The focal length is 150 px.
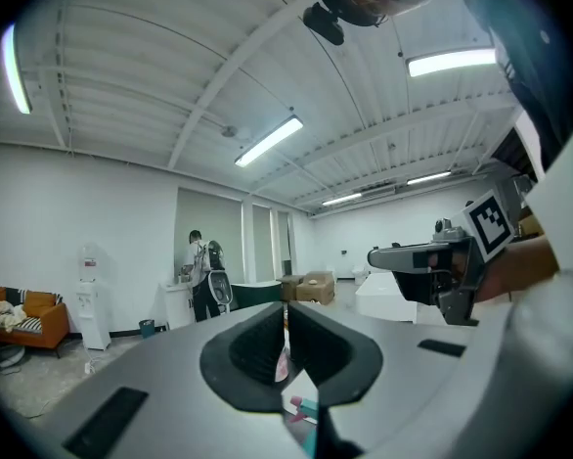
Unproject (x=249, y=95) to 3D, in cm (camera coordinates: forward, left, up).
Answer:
(124.0, 39.3, 147.6)

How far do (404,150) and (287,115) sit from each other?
93.69 inches

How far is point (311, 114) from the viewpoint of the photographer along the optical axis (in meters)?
1.582

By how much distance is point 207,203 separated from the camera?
8.920 feet

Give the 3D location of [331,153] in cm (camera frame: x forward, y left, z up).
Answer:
(217.3, -74.6, 123.5)

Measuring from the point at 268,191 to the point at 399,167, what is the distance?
3253mm

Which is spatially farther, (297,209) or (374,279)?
(297,209)

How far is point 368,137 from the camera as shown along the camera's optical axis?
1.808 m

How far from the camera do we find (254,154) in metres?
1.841

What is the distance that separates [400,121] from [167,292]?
395.0 cm

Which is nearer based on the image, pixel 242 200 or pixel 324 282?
pixel 324 282

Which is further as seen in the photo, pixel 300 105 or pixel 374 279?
pixel 374 279

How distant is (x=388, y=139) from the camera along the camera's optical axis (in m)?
1.993

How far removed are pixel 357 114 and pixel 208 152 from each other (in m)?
2.311

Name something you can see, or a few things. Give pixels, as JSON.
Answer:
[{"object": "spray bottle", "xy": [299, 410]}]

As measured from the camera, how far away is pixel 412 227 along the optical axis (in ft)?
11.738

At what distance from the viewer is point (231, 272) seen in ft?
9.537

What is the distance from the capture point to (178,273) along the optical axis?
81.38 inches
